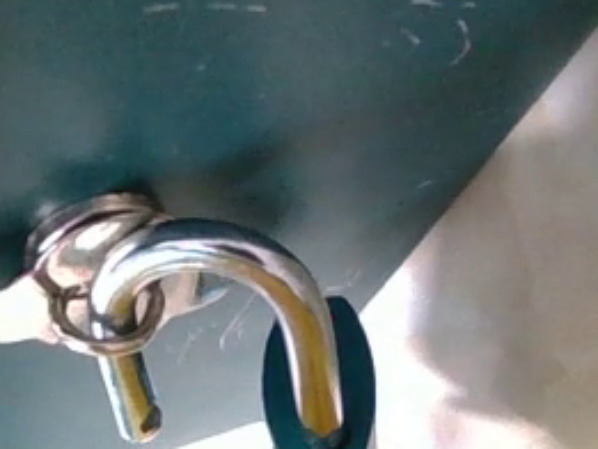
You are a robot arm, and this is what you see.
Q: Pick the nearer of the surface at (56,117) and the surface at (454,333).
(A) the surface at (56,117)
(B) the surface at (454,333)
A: (A)
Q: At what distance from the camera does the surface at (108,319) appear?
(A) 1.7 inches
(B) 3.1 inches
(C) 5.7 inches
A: (B)
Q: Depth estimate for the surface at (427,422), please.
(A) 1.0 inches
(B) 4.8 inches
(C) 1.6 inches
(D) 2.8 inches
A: (B)
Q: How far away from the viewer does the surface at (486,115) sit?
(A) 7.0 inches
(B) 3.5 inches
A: (B)
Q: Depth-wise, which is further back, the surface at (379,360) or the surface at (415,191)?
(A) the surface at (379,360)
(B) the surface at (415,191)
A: (A)
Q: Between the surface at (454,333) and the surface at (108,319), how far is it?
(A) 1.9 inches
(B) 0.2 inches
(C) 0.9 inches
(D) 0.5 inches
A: (A)
